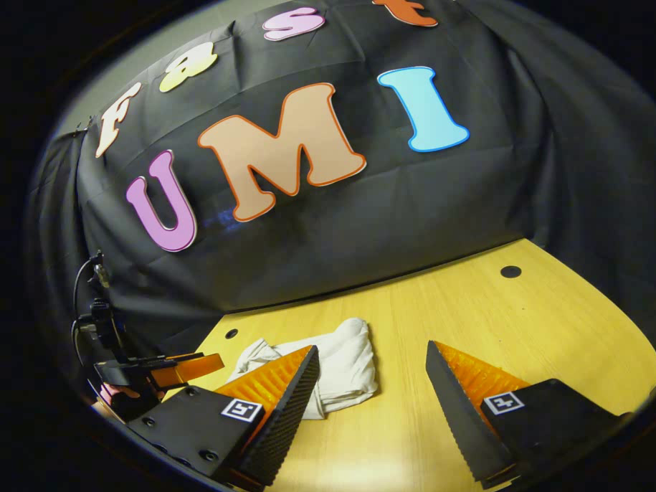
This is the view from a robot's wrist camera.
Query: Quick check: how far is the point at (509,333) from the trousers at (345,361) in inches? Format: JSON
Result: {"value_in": 12.4}
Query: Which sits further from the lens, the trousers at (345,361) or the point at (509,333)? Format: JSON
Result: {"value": "trousers at (345,361)"}
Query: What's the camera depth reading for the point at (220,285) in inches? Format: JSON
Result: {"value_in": 27.1}
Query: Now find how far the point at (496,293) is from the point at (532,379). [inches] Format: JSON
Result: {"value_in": 10.0}
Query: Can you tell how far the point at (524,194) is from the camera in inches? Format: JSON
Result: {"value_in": 18.1}
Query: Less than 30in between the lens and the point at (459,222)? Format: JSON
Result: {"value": true}
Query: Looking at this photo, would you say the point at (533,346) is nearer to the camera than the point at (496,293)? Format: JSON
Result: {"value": true}
